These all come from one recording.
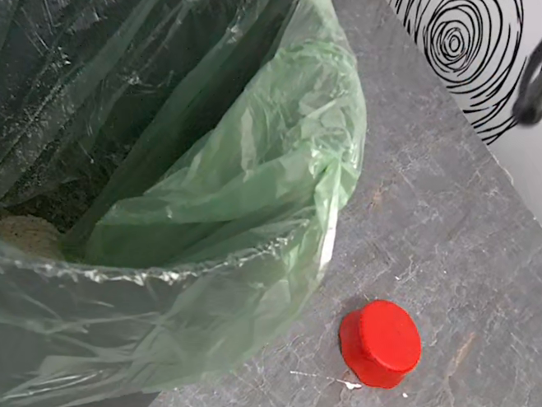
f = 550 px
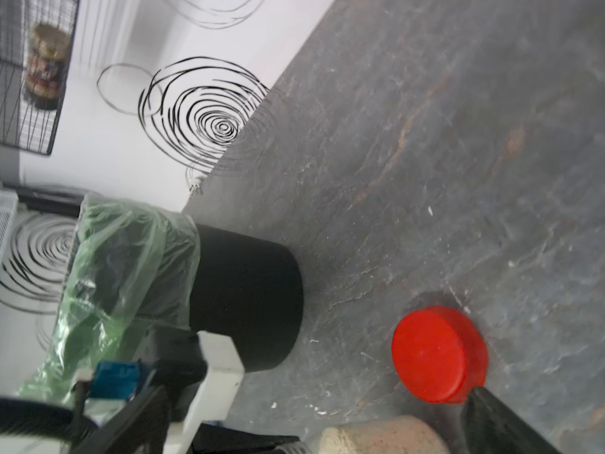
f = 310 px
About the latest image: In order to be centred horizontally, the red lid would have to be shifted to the left.
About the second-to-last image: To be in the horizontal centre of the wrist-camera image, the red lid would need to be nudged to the left.
